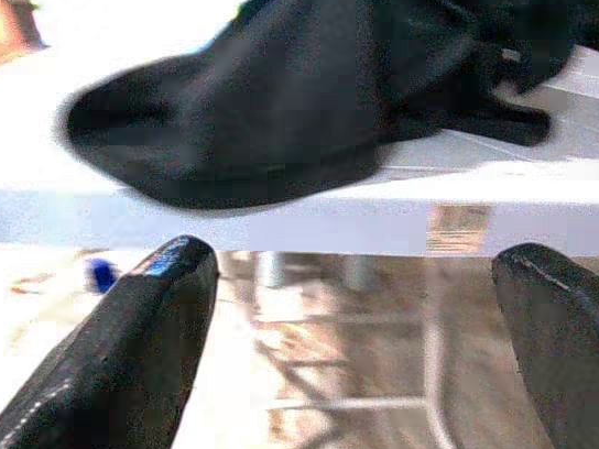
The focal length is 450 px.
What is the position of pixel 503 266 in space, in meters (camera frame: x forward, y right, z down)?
(0.096, 0.045, 0.009)

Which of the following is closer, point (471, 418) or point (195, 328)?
point (195, 328)

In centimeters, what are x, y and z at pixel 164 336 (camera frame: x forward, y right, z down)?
(7.1, -2.1, 1.7)

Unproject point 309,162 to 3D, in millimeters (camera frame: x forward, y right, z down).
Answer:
(238, 6, -33)

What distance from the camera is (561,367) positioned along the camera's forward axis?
7.3cm

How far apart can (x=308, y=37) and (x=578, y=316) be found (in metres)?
0.203

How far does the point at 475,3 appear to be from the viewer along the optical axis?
0.840 feet

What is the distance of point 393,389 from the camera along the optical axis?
3.200 feet

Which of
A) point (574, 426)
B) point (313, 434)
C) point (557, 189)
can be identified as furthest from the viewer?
point (313, 434)

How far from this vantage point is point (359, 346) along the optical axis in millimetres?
1083

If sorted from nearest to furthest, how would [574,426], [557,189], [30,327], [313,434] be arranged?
[574,426] < [557,189] < [313,434] < [30,327]

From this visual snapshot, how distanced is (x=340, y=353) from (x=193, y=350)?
1028 mm

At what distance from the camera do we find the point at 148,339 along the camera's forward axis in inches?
2.59

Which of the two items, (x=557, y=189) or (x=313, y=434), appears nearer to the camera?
(x=557, y=189)

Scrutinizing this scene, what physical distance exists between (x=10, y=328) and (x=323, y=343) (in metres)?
0.811

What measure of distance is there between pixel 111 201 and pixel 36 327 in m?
1.146

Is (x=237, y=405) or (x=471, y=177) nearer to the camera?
(x=471, y=177)

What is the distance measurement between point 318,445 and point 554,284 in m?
0.911

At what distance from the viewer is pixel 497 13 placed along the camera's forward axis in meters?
0.263

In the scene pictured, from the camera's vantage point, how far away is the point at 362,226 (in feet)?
0.781

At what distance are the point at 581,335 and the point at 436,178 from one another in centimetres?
18.7

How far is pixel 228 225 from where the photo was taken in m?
0.240

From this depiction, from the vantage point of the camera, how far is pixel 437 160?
0.877 ft
